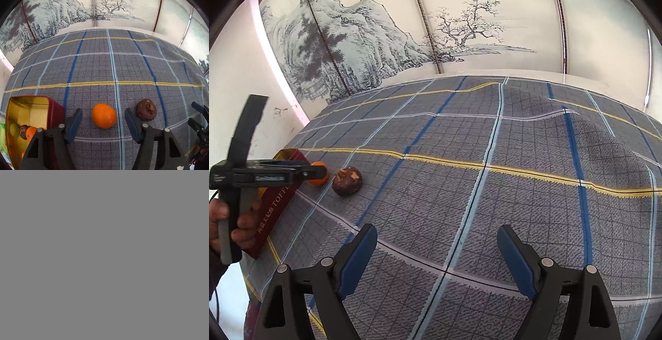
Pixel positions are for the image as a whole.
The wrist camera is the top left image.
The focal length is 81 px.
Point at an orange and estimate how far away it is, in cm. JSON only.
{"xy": [104, 115], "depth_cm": 10.7}
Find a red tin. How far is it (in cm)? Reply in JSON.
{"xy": [55, 111], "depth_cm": 10.4}
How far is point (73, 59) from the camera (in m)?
0.209
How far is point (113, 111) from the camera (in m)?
0.114
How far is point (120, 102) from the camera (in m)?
0.148
